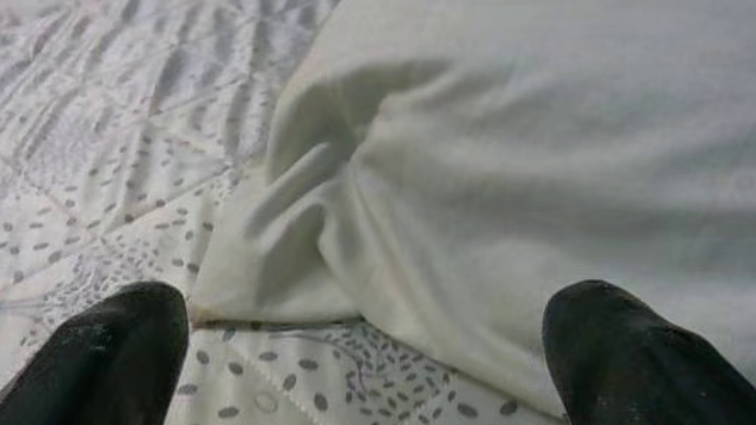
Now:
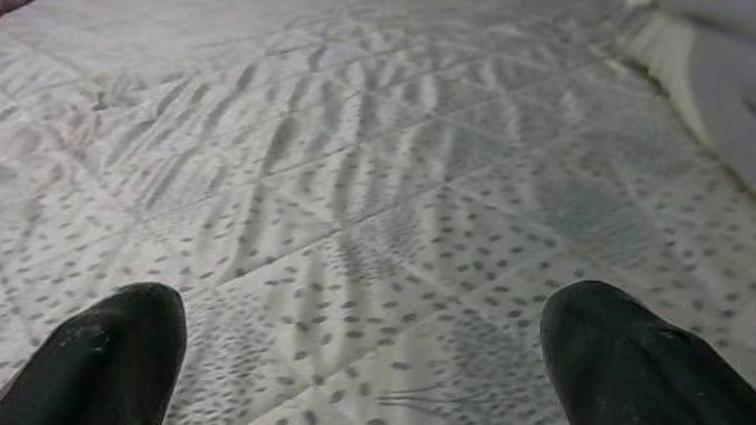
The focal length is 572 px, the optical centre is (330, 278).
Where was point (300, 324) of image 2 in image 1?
[191, 266]
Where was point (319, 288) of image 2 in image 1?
[210, 228]
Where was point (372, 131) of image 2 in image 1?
[266, 59]
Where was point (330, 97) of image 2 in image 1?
[222, 25]
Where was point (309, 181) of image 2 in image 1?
[200, 118]
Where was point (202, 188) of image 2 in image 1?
[86, 132]
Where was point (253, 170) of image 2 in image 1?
[140, 109]
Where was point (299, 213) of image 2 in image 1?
[190, 152]
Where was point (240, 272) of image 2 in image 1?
[129, 218]
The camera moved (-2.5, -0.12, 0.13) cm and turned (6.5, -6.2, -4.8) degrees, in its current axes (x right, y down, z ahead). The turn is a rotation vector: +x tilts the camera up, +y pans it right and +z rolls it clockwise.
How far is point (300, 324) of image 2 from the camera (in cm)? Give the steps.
Same point in image 1: (191, 266)
Lens distortion: small
Corrected for the turn = (191, 266) rotated by (-6.5, 6.2, 4.8) degrees = (254, 322)
Disparity in x = 254 − 300 = -46 px
Pixels from centre = 254 − 330 = -76 px
Depth = (focal length × move right − pixels from centre × move ahead) ÷ disparity = (572 × (-2.5) − (-76) × 0.13) ÷ (-46) = (-1430 − (-9.88)) ÷ (-46) = -1420.12 ÷ (-46) = 30.9 cm
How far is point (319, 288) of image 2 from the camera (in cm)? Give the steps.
Same point in image 1: (210, 228)
Lens distortion: small
Corrected for the turn = (210, 228) rotated by (-6.5, 6.2, 4.8) degrees = (276, 286)
Disparity in x = 276 − 319 = -43 px
Pixels from centre = 276 − 330 = -54 px
Depth = (focal length × move right − pixels from centre × move ahead) ÷ disparity = (572 × (-2.5) − (-54) × 0.13) ÷ (-43) = (-1430 − (-7.02)) ÷ (-43) = -1422.98 ÷ (-43) = 33.1 cm
